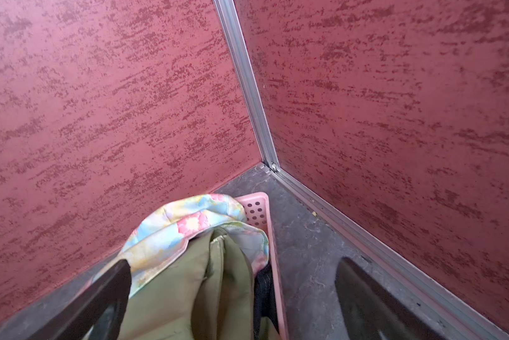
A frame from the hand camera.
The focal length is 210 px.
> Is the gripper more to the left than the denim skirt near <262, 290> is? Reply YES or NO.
YES
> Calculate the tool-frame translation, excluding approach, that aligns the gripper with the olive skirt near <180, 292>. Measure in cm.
left by 4.9, down by 11.9
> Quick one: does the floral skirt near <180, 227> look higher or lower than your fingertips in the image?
higher
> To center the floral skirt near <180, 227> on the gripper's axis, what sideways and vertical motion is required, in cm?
left by 8.0, down by 15.9
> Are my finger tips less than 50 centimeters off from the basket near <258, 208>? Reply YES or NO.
YES
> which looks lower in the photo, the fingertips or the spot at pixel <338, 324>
the spot at pixel <338, 324>
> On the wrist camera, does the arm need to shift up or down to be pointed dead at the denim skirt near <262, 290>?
down
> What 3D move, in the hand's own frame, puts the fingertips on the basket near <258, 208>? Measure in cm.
right by 4.8, down by 16.6, forward by 23.4
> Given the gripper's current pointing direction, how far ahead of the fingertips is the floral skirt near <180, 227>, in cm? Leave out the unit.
18.3
